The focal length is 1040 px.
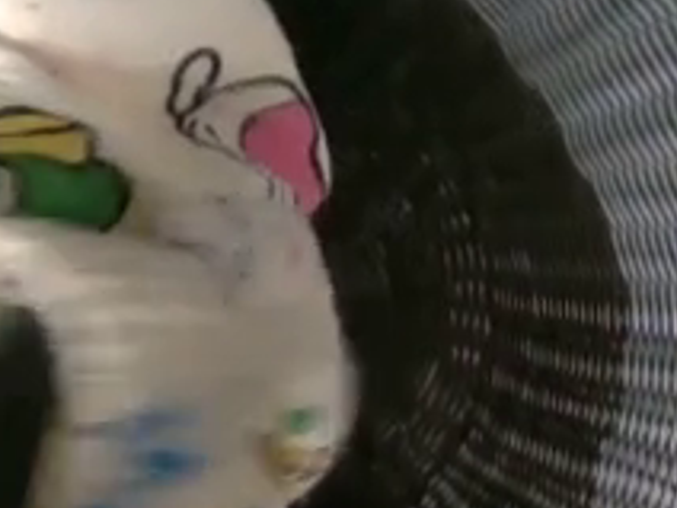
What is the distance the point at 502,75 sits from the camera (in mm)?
539

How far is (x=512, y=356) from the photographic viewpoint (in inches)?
24.93

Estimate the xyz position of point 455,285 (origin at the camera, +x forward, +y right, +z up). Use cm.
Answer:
(64.8, 7.3, -2.1)

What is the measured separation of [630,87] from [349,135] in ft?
0.624

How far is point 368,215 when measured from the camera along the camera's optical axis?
64.5cm

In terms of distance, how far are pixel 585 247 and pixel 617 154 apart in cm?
7.4

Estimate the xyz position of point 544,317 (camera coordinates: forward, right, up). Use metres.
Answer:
(0.607, 0.121, -0.039)

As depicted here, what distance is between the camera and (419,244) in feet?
2.126

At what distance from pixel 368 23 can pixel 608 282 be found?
0.616 feet

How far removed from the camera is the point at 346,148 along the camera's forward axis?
62.0 cm

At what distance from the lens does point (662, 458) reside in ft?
1.703

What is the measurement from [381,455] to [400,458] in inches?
0.49

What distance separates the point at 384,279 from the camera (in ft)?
2.143

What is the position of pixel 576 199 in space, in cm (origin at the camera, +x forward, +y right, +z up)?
(55.5, 12.7, 2.8)

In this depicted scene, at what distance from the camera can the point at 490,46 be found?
0.533m

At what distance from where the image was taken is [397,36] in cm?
55.3
